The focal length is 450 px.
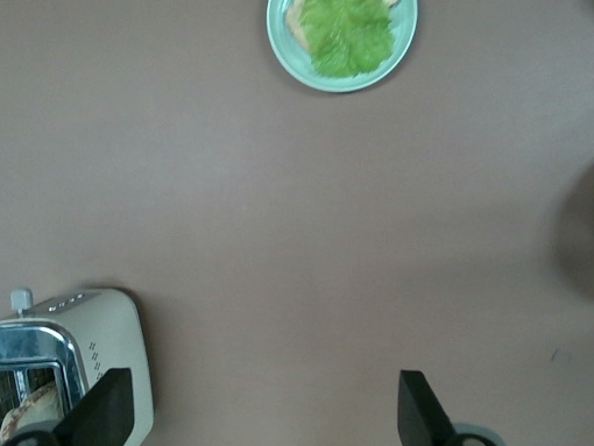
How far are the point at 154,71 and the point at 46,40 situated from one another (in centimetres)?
16.9

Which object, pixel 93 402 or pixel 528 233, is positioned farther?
pixel 528 233

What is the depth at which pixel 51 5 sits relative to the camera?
0.640 meters

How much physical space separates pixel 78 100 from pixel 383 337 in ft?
1.832

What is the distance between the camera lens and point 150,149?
0.649 m

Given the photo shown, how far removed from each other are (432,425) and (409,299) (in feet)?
1.766

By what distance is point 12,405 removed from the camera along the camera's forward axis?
50.7 cm

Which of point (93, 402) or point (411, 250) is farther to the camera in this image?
point (411, 250)

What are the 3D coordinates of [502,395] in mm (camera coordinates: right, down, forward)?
(293, 246, 638)

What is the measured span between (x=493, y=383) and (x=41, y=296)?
0.685 metres

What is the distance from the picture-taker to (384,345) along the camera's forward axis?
0.648 m

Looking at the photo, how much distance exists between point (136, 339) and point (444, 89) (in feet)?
1.793

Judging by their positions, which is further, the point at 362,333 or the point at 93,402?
the point at 362,333

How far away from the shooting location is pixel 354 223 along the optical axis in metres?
0.633

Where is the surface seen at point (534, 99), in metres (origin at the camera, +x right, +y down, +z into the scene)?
(0.310, -0.162, 0.591)

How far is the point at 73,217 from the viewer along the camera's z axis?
0.670 metres

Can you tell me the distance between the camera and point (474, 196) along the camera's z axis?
24.12 inches

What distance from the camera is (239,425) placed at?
2.236ft

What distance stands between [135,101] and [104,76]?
0.193ft

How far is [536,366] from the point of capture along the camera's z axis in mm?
630

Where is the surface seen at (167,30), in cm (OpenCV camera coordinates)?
(-18.1, -26.8, 62.8)
